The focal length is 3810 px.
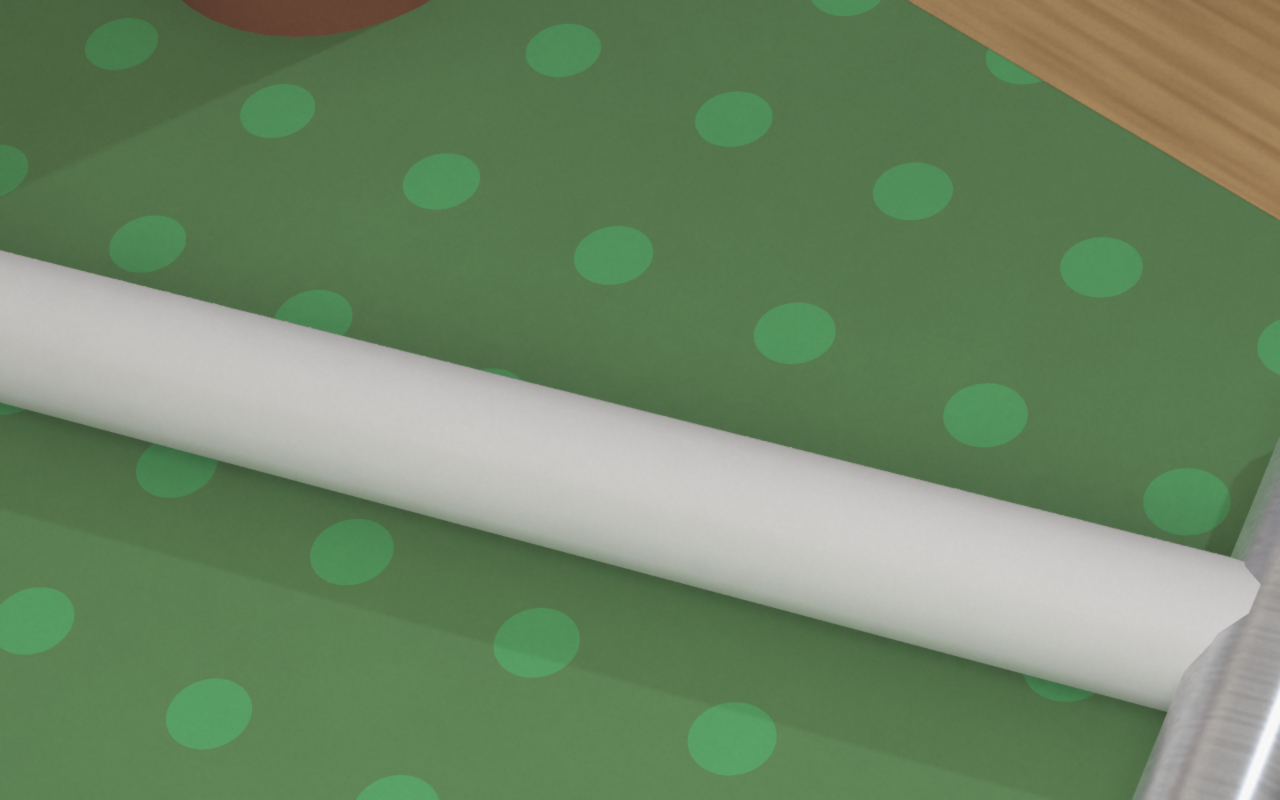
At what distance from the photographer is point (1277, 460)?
0.577 metres

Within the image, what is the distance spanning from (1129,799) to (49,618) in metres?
0.176

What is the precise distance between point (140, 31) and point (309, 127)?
4.4cm

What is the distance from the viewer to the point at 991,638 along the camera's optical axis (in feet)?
1.862

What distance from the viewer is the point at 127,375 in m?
0.616

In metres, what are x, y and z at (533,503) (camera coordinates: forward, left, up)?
(0.592, 0.017, -0.016)

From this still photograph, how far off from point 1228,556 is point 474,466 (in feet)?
0.388

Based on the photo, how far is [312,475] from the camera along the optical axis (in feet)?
2.000

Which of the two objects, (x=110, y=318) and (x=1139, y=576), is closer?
(x=1139, y=576)

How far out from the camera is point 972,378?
0.622 metres

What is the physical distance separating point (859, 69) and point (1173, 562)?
0.144 meters

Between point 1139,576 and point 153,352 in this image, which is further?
point 153,352

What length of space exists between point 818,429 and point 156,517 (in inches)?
4.30

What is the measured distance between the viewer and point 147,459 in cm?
63.2

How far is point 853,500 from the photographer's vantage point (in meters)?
0.575

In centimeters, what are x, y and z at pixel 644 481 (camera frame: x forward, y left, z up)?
(58.5, -0.1, -1.3)

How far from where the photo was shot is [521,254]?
653mm

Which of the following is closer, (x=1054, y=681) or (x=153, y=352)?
(x=1054, y=681)

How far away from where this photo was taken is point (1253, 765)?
0.535 m

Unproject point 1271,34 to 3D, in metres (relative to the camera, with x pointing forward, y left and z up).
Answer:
(0.666, -0.110, 0.064)

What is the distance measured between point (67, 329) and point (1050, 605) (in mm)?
170
